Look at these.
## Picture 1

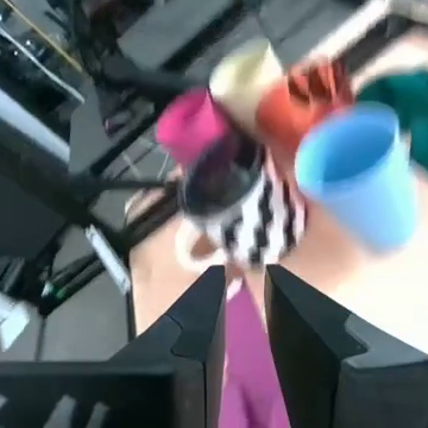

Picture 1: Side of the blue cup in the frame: right.
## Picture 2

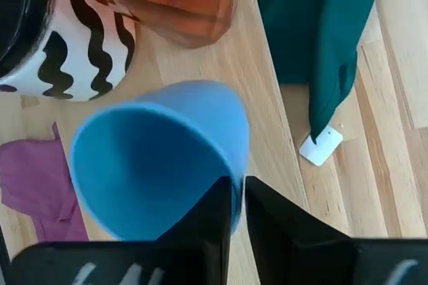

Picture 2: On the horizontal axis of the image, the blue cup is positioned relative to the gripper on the left.
